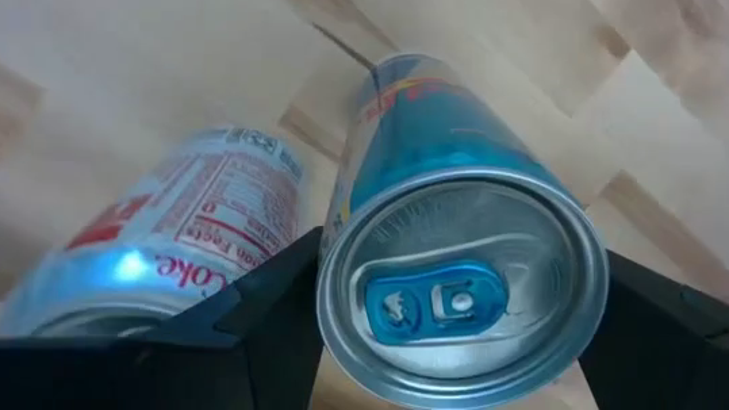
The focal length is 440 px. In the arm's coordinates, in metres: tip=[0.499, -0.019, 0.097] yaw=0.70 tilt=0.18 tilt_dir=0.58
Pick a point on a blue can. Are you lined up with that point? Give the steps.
Blue can: pixel (440, 234)
Where the gripper would land: (443, 246)
Offset right in the image ≈ -0.009 m
Offset up in the image ≈ 0.021 m
Image right, in the arm's axes = (cos(yaw), sin(yaw)) = (cos(0.70), sin(0.70)) = (0.765, 0.644)
Image up, in the arm's axes = (-sin(yaw), cos(yaw)) = (-0.644, 0.765)
Move = offset right * image right + offset up * image up = -0.009 * (0.765, 0.644) + 0.021 * (-0.644, 0.765) = (-0.020, 0.010) m
Goal = tip + move = (0.499, -0.019) + (-0.020, 0.010) = (0.479, -0.009) m
Distance to move = sqrt((-0.020)^2 + 0.010^2) = 0.022 m
Lined up (within 0.02 m)? 0.022 >= 0.02, so no
